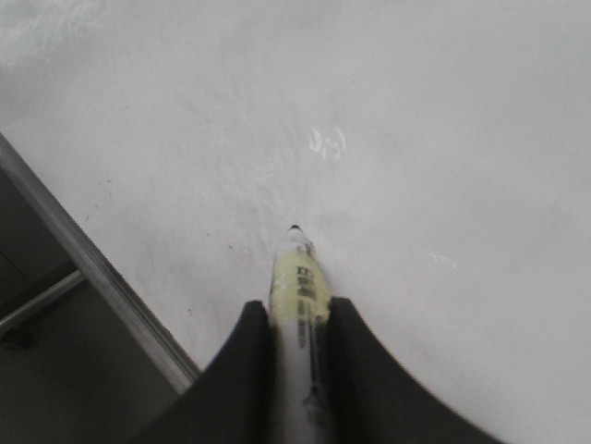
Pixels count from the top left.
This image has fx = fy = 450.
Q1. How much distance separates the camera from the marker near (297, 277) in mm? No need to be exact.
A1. 123

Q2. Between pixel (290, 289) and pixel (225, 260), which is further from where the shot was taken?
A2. pixel (225, 260)

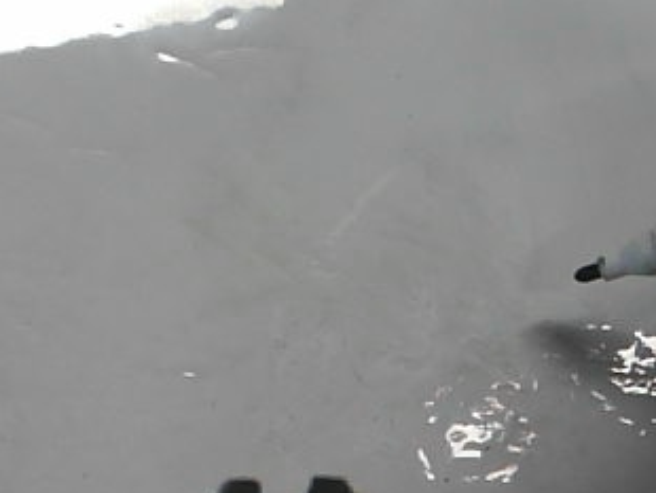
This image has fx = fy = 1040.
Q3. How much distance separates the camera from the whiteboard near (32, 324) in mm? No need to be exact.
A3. 244

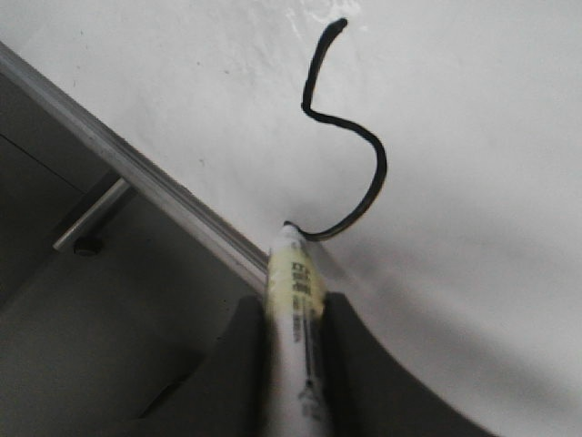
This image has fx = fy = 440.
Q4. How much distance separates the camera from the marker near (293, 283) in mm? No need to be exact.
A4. 121

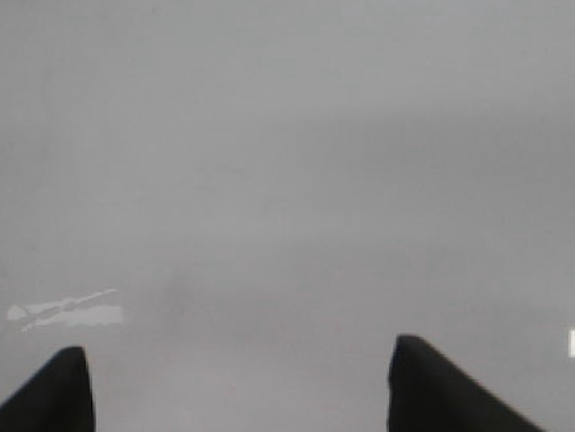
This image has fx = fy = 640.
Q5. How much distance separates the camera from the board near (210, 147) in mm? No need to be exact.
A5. 287

